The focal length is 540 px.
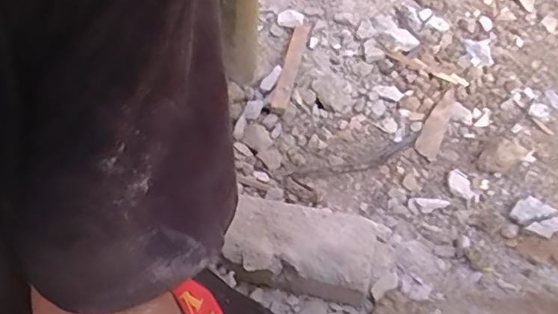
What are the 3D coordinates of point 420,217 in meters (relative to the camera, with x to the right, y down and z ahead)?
(0.196, 0.085, 0.775)

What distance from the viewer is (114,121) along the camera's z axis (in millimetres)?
216

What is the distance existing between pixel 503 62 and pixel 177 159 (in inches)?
30.94

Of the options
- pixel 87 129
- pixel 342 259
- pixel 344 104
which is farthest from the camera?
pixel 344 104

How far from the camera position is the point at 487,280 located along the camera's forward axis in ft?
2.265

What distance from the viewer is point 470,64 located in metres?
0.907

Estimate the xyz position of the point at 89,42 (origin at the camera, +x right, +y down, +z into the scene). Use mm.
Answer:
(-67, -40, 185)

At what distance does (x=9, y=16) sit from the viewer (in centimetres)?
16.2

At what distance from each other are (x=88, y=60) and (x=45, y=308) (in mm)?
172

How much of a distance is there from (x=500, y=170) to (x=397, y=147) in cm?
14.3

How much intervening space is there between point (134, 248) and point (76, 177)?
0.055 metres

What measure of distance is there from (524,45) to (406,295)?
50.6cm

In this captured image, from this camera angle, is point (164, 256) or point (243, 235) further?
point (243, 235)

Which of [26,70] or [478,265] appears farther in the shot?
[478,265]

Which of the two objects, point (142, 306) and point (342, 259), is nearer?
point (142, 306)

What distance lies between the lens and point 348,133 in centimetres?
84.4

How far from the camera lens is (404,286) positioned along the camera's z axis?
0.693 meters

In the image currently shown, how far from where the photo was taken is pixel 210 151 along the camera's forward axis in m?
0.290

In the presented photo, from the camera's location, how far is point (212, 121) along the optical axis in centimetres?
27.9

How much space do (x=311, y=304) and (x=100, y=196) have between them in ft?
1.654

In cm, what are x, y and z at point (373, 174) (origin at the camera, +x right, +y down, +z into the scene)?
(13.8, 2.6, 81.5)

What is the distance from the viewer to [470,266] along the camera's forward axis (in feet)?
2.327

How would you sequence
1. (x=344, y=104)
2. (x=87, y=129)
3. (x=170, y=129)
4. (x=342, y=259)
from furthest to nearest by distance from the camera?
(x=344, y=104) > (x=342, y=259) > (x=170, y=129) > (x=87, y=129)
